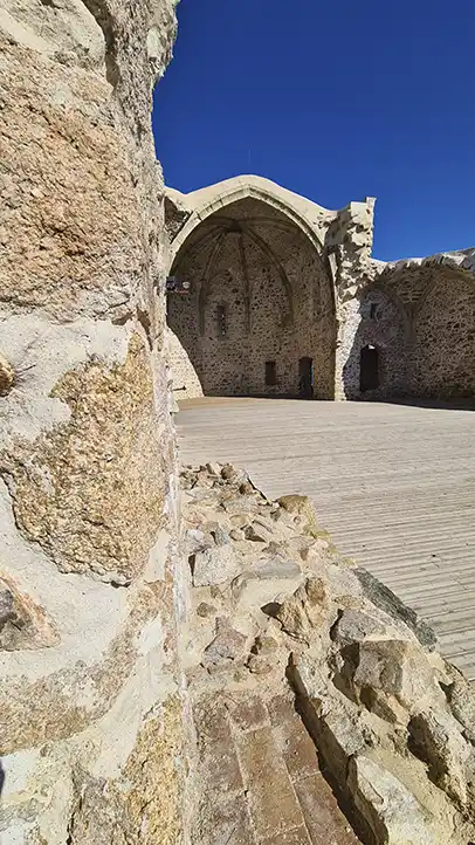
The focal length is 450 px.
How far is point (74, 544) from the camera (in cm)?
69.8
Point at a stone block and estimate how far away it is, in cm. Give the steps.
Pixel: (267, 784)
Edges: (253, 730), (280, 832)
Apparent span = √((280 − 253)² + (832 − 730)²) = 106 px
Real span ≈ 22.1 cm
Distance from the camera = focal length × real span ÷ apparent span = 450 × 22.1 ÷ 106 = 93.8 cm
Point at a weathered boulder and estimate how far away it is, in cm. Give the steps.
Pixel: (394, 678)
Edges: (358, 653), (441, 700)
Apparent span = √((441 − 358)² + (700 − 653)²) = 95 px
Real span ≈ 23.8 cm
Distance from the camera = focal length × real span ÷ apparent span = 450 × 23.8 ÷ 95 = 112.7 cm
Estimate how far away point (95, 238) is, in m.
0.70
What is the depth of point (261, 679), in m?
1.18
